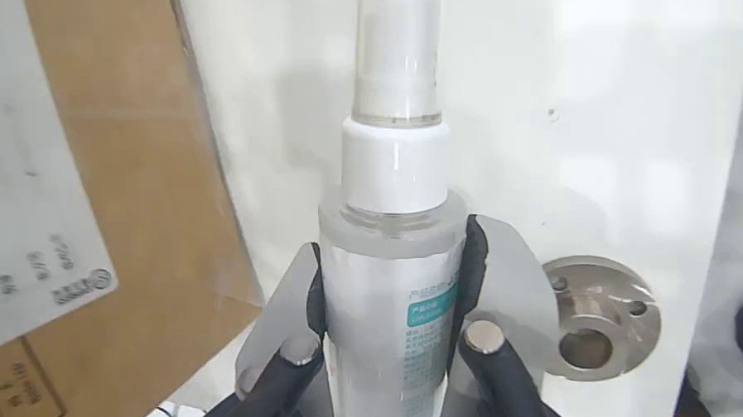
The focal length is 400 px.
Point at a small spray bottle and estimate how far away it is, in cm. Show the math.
Position in the image: (390, 227)
Edges: (320, 227), (464, 227)
Apparent size = 464 - 320 = 144 px
Actual size: about 3.5 cm
Depth = focal length * actual size / apparent size = 400 * 3.5 / 144 = 9.7 cm
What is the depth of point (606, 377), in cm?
15.4
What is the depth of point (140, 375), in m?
0.152
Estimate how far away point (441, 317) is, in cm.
10.3
